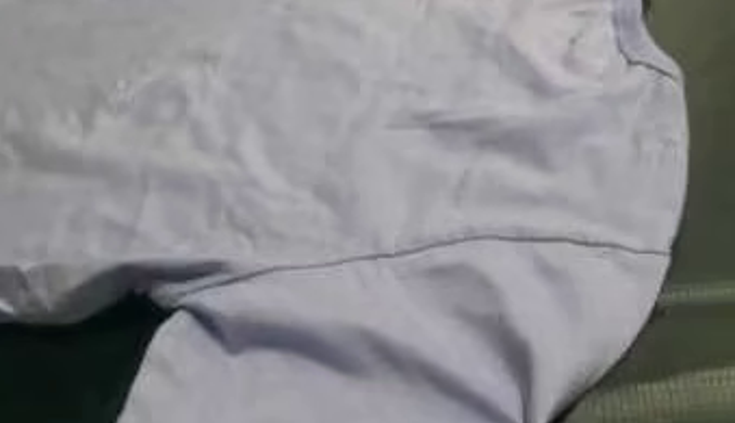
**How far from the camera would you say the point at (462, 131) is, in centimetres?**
I'd estimate 34.6 centimetres.

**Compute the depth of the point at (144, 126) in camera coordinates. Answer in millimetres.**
420 millimetres from the camera.

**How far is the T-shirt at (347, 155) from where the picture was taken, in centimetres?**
The depth is 35.4 centimetres.

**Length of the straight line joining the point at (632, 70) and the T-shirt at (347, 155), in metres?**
approx 0.150 metres

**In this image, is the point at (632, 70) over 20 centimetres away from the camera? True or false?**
True

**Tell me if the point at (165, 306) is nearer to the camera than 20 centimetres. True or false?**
False

